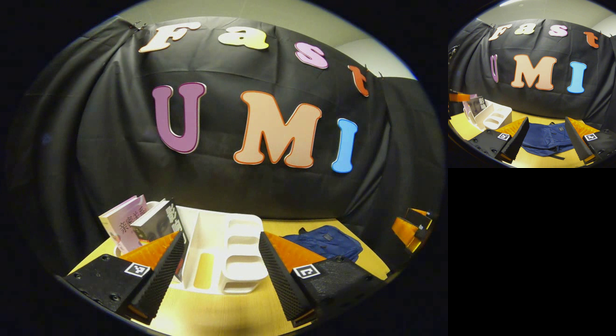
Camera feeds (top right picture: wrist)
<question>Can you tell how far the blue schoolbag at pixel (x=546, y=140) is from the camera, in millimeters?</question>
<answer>about 286mm</answer>
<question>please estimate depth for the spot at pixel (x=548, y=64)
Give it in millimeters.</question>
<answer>about 563mm</answer>
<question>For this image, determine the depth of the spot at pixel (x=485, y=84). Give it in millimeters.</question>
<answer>about 709mm</answer>
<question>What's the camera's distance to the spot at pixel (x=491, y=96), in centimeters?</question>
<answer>about 75.2cm</answer>
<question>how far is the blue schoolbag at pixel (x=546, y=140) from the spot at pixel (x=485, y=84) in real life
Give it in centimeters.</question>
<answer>about 78.6cm</answer>
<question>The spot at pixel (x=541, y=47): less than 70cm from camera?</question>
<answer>yep</answer>
